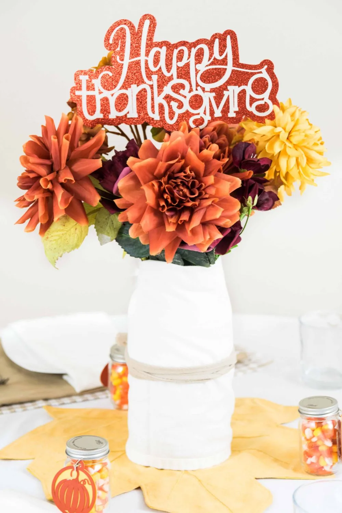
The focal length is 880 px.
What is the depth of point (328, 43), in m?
1.361
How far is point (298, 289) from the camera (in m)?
1.452
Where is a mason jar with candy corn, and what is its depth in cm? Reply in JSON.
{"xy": [118, 377], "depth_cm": 111.9}
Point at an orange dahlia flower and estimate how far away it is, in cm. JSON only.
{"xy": [178, 194], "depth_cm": 82.5}
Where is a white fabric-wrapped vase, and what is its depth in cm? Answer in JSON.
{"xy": [180, 341], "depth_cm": 92.4}
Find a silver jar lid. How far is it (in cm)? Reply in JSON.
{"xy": [87, 447], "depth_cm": 86.5}
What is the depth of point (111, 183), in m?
0.890
